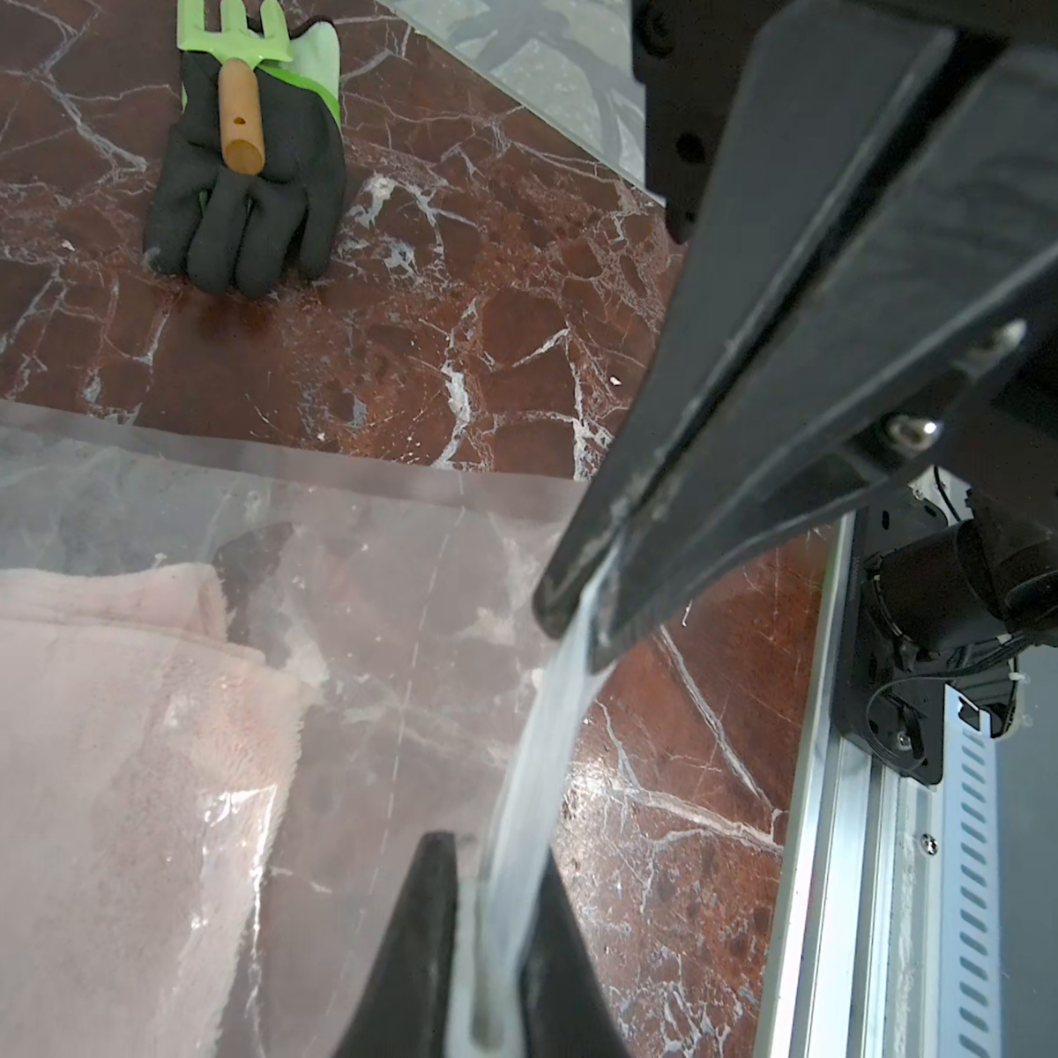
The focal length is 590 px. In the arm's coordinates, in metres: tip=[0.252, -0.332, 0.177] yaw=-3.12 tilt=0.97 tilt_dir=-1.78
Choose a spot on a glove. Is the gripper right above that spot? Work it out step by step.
Glove: pixel (245, 210)
Going straight down, the gripper lands at: (349, 847)
Offset right in the picture ~ -0.089 m
Offset up in the picture ~ 0.303 m
Picture right, in the arm's axes = (cos(yaw), sin(yaw)) = (cos(-3.12), sin(-3.12)) = (-1.000, -0.022)
Picture up, in the arm's axes = (-sin(yaw), cos(yaw)) = (0.022, -1.000)
Move = offset right * picture right + offset up * picture up = -0.089 * (-1.000, -0.022) + 0.303 * (0.022, -1.000) = (0.096, -0.301) m
Target = tip + move = (0.252, -0.332) + (0.096, -0.301) = (0.348, -0.633) m
Length of the move = sqrt(0.096**2 + (-0.301)**2) = 0.316 m
Lined up (within 0.02 m)? 0.316 >= 0.02, so no
